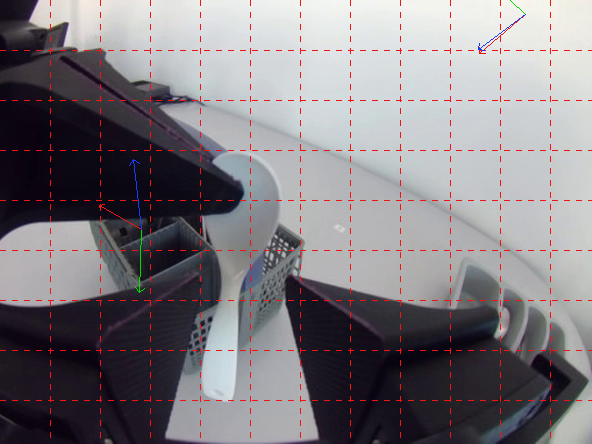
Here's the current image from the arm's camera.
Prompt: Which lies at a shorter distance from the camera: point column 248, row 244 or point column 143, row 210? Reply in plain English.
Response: Point column 143, row 210 is in front.

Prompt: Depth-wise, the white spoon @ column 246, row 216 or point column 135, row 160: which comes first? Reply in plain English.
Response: It looks like point column 135, row 160 is nearer.

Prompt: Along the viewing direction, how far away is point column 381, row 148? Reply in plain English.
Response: Around 66.3 cm.

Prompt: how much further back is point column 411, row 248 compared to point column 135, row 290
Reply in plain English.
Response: Approximately 39.9 cm.

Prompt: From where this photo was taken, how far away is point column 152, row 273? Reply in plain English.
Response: It's about 28.0 cm away.

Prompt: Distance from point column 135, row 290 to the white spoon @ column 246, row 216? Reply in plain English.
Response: Estimated: 4.8 cm.

